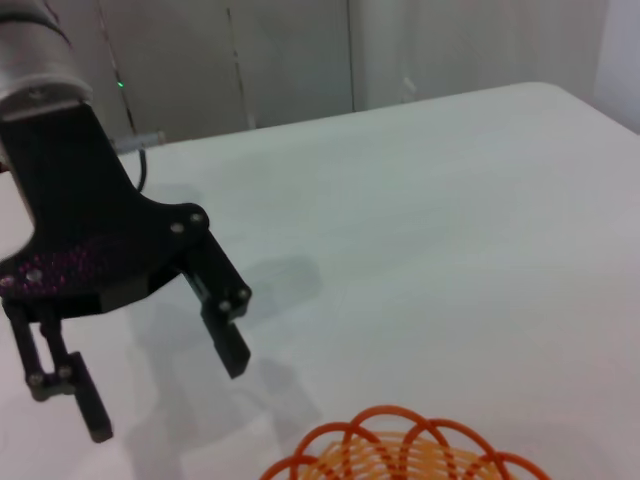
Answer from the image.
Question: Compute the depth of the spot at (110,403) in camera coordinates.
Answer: 35.1 cm

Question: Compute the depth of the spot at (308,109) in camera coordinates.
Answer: 195.1 cm

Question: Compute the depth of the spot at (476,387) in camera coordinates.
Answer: 34.7 cm

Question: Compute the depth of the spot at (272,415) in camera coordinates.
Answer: 33.7 cm

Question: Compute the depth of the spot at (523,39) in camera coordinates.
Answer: 82.6 cm

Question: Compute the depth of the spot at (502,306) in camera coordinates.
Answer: 40.1 cm

